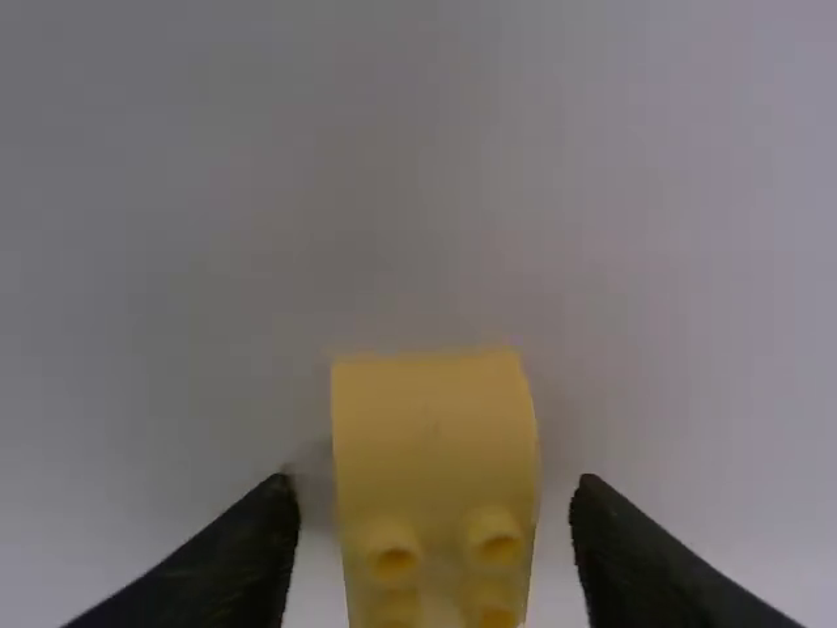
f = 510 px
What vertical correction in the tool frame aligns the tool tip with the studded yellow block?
22 mm up
